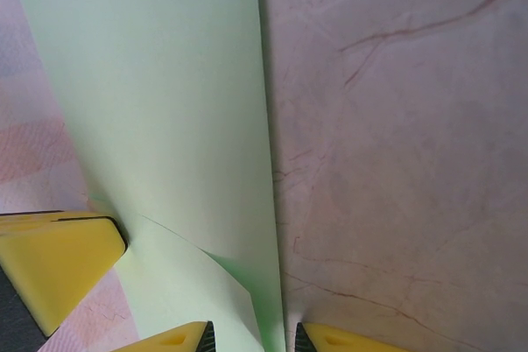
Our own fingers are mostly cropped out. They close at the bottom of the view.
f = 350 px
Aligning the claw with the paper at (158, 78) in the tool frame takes 2 cm to the left and 6 cm up.
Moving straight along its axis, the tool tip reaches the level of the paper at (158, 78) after 2 cm.
